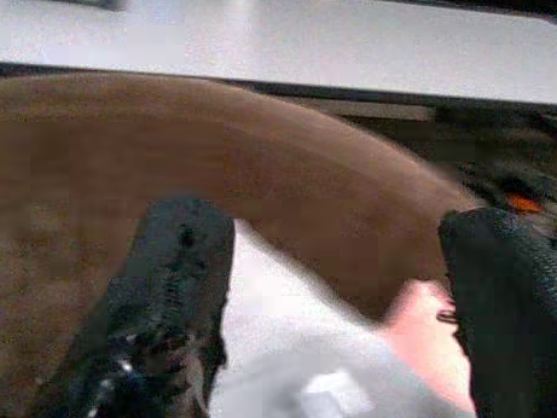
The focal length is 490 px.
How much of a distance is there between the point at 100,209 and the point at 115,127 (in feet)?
0.268

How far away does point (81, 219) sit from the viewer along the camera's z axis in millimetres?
477

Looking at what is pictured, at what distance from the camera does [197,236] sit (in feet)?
0.256

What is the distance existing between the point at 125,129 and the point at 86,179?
0.060 meters

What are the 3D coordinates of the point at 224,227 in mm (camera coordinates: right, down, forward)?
(-9, 3, 84)

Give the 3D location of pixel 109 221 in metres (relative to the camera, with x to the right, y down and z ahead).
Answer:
(-0.163, 0.012, 0.482)

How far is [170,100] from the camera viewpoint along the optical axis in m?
0.502

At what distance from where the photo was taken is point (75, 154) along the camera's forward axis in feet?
1.558

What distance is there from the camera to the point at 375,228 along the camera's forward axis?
45.4cm

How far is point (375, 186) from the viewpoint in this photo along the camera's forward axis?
0.462 metres

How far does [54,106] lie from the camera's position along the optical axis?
48.4 centimetres

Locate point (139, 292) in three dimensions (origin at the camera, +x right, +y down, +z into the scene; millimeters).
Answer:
(-18, 11, 65)

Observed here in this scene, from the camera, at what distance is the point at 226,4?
92.0 centimetres

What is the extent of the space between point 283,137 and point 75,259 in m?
0.234

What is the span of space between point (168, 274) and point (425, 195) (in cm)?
41.2

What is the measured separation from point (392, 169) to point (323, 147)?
7.1cm

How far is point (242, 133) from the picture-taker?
0.489 m
